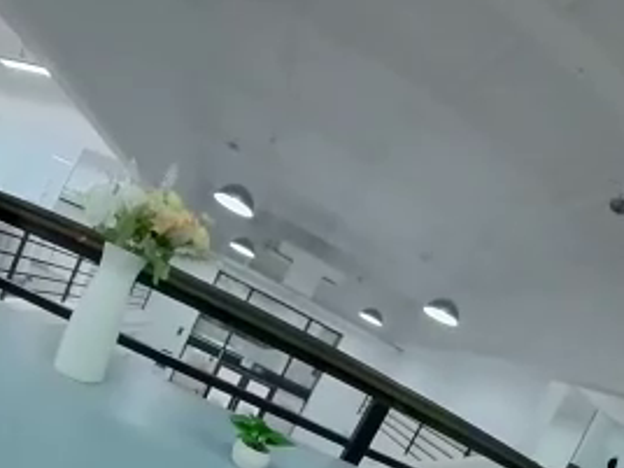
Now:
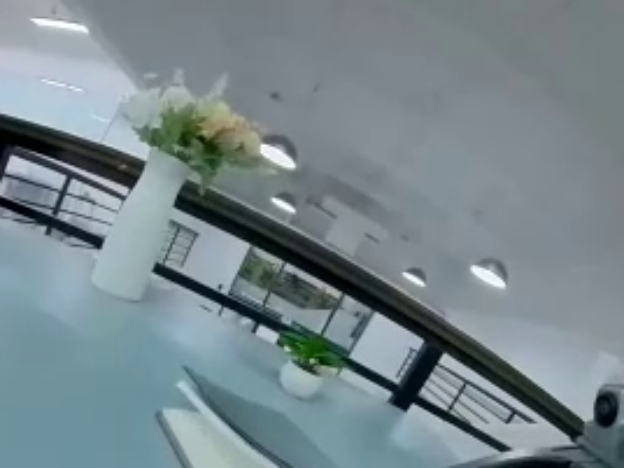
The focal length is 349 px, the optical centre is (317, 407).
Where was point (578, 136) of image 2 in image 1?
[519, 181]
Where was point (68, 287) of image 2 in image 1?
[33, 377]
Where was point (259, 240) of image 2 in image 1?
[211, 310]
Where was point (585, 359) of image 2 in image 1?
[534, 392]
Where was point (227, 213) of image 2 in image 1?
[181, 285]
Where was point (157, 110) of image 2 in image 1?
[111, 209]
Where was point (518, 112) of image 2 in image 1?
[462, 161]
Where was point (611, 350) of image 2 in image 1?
[560, 377]
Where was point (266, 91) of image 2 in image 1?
[224, 141]
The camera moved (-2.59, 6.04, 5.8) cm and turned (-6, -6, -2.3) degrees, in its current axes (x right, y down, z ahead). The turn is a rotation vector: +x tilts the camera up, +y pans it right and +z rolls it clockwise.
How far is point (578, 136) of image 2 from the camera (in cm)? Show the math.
Same point in image 1: (519, 181)
Lens distortion: too large to triangulate
Depth by eye ≈ 195.8 cm
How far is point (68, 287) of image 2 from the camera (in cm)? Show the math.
Same point in image 1: (33, 377)
Lens distortion: too large to triangulate
Depth by eye ≈ 43.2 cm
